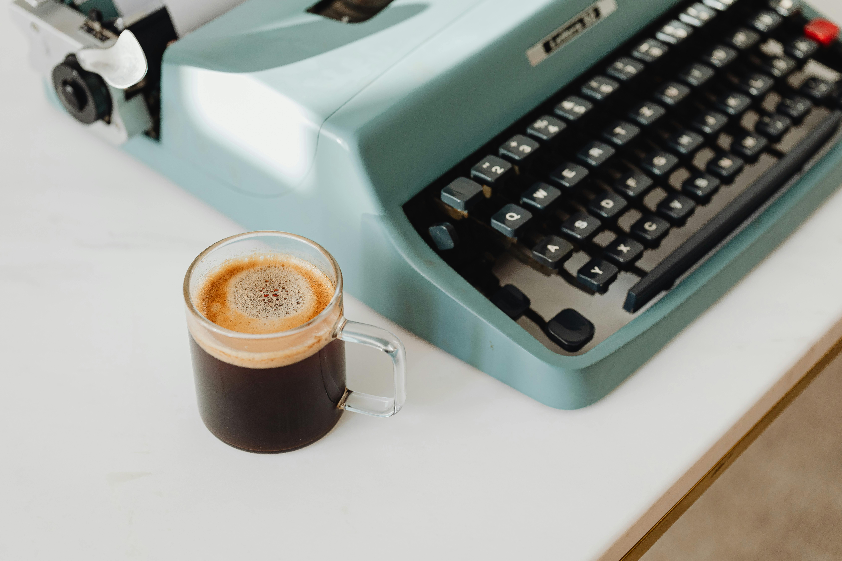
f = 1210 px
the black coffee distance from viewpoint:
52.9 cm
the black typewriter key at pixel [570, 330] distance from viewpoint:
59.3 cm
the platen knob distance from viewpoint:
63.4 cm
